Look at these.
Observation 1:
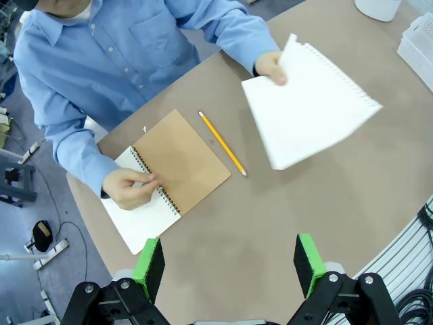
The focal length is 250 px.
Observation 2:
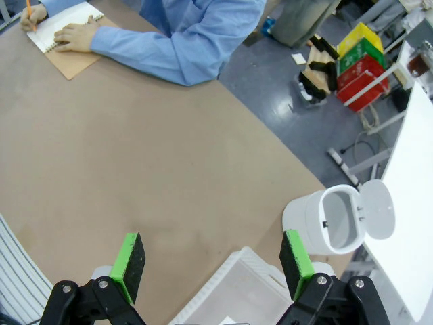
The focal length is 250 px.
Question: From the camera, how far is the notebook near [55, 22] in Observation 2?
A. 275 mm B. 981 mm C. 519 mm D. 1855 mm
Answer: C.

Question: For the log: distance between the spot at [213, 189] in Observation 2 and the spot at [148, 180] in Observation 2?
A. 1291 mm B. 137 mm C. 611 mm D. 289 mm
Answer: B.

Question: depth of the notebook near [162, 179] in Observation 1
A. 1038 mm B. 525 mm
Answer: B.

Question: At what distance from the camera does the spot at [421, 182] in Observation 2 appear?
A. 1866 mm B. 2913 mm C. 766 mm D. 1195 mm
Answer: C.

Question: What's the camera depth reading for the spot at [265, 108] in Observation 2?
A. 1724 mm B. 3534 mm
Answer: A.

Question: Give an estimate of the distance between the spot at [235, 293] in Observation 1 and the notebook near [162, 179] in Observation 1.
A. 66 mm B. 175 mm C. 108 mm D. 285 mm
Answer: D.

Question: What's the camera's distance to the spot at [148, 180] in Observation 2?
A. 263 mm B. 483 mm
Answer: B.

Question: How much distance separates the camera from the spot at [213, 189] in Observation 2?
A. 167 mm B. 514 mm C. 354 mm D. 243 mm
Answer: B.

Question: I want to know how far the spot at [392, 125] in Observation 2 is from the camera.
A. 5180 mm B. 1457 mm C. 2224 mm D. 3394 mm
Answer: C.

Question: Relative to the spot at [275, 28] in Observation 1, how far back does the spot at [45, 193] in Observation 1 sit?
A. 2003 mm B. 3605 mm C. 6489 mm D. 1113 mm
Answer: D.

